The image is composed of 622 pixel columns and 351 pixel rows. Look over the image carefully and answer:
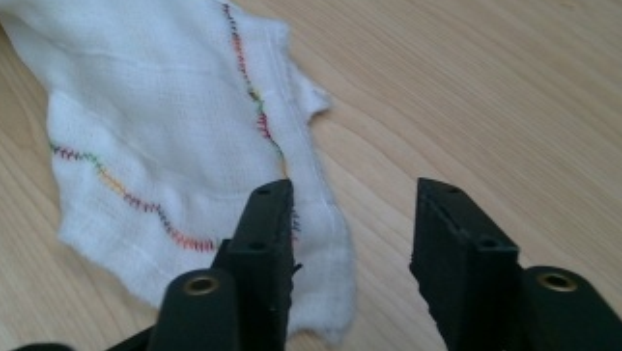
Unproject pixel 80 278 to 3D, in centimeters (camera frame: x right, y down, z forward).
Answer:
(-8.3, 3.7, 15.2)

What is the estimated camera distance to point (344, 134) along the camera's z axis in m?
0.198

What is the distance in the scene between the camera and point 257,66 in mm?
196

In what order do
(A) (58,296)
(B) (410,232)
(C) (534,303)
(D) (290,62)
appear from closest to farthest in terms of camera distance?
(C) (534,303) < (A) (58,296) < (B) (410,232) < (D) (290,62)

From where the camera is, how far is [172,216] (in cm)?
16.0

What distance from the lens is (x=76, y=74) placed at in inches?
6.93

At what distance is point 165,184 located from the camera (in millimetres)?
167

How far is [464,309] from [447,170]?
0.130 m

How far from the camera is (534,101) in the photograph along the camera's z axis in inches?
8.76

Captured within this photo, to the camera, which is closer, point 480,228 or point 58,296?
point 480,228

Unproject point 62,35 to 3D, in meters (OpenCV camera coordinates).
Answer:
(-0.103, -0.058, 0.176)

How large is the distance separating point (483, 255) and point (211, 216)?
11.6cm

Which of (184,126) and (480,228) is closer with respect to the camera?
(480,228)

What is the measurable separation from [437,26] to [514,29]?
0.049 meters

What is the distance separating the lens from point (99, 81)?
172 mm

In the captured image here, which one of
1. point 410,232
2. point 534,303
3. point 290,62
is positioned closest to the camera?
point 534,303

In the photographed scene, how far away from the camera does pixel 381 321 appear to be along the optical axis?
0.155m

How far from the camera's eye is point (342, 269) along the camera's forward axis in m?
0.164

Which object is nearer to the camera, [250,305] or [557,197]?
[250,305]

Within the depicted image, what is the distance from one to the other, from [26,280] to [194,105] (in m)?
0.087

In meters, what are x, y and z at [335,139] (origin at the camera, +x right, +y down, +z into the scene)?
(0.011, -0.017, 0.196)

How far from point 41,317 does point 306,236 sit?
9.6 cm

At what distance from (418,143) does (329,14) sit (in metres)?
0.096
